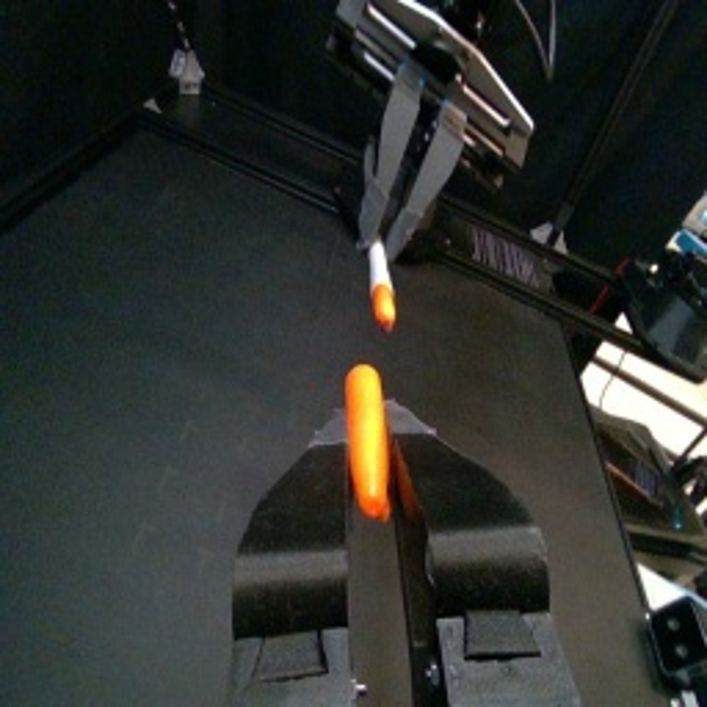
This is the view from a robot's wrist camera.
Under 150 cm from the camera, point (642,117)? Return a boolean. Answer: True
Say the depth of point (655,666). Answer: 41.4 cm
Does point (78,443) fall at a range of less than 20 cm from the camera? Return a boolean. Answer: False
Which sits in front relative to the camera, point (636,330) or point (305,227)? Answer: Point (305,227)
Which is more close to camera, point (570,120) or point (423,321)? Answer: Point (423,321)
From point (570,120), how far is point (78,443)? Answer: 84.4 cm
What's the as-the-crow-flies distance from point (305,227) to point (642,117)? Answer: 61.7 cm
